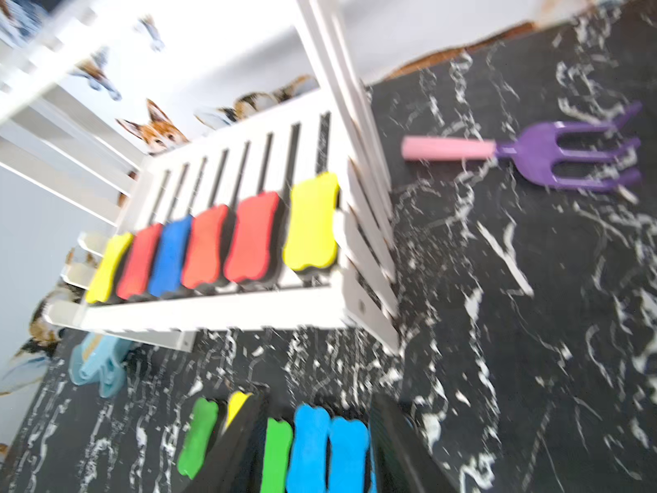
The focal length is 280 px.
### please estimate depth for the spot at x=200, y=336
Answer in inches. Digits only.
15.4

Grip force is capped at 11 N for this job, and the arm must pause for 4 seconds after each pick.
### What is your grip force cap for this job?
11 N

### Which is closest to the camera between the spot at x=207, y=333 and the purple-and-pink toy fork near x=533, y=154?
purple-and-pink toy fork near x=533, y=154

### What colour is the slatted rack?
White

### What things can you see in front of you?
A slatted rack, colourful blocks, a toy garden fork, a light blue clip-like object

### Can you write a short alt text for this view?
A gripper hovers over colourful blocks beside a slatted rack and a toy garden fork on a dark marbled surface.

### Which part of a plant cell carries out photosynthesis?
The chloroplast

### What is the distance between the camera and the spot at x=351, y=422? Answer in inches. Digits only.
9.9

